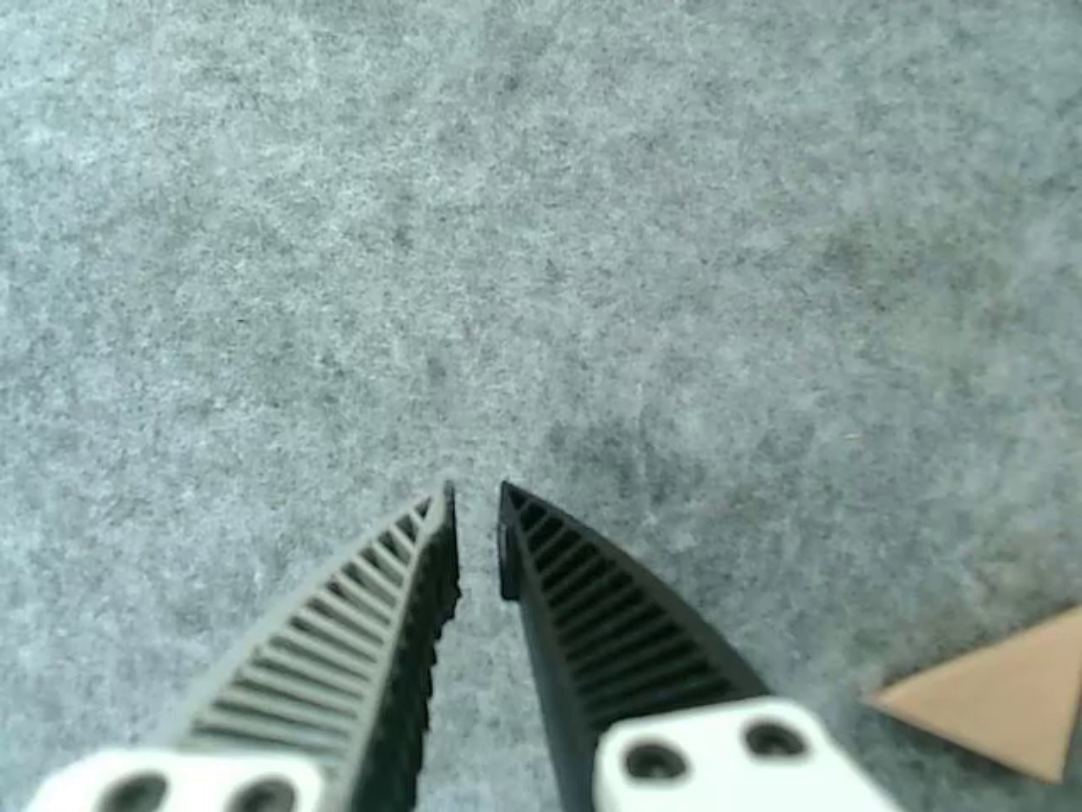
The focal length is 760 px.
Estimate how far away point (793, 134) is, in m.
0.17
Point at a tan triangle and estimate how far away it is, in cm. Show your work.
Position in the image: (1006, 694)
Edge pixels: (975, 652), (1026, 774)
Size in the image = sqrt((1026 - 975)^2 + (774 - 652)^2) = 132 px
True size ≈ 2.3 cm
Depth = focal length * true size / size in the image = 760 * 2.3 / 132 = 13.2 cm
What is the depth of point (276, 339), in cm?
16.7
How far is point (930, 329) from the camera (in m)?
0.16
